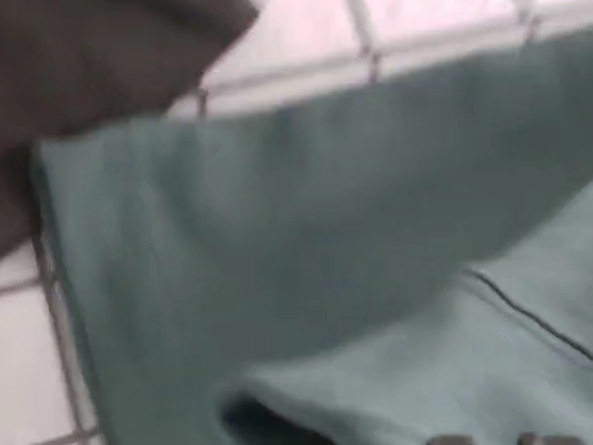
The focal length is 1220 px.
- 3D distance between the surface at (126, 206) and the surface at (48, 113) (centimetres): 3.2
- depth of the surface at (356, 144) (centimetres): 33.5
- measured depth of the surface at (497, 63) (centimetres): 34.7
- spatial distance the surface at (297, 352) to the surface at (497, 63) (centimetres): 10.3
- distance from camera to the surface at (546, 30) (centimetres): 35.2
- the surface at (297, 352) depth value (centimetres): 31.3
